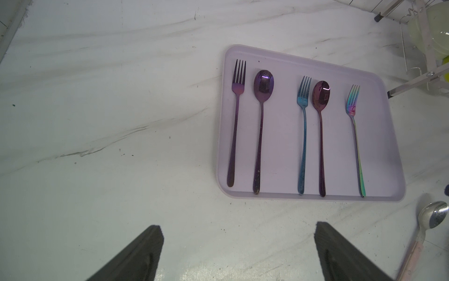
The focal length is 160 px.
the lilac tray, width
I'd put it at 27.2 centimeters.
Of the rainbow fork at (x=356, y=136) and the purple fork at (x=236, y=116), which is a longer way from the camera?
The rainbow fork lies farther out.
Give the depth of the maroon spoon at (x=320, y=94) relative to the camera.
About 31.1 centimeters from the camera.
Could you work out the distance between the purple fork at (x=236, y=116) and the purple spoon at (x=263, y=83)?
Close to 7.7 centimeters.
